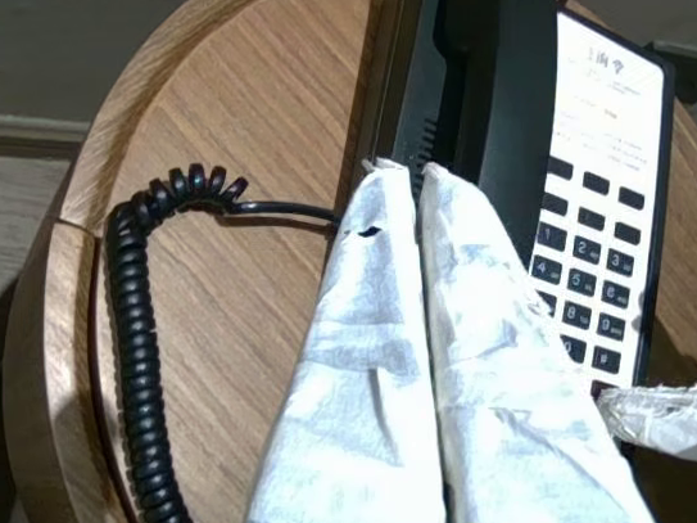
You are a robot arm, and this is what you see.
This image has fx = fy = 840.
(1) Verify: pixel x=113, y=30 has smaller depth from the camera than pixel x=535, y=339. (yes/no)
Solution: No.
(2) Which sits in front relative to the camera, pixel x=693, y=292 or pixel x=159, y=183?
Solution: Pixel x=159, y=183.
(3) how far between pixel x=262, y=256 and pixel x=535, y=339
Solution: 0.277 meters.
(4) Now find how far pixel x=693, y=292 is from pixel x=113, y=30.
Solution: 0.461 meters.
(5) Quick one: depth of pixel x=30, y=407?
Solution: 0.311 meters.
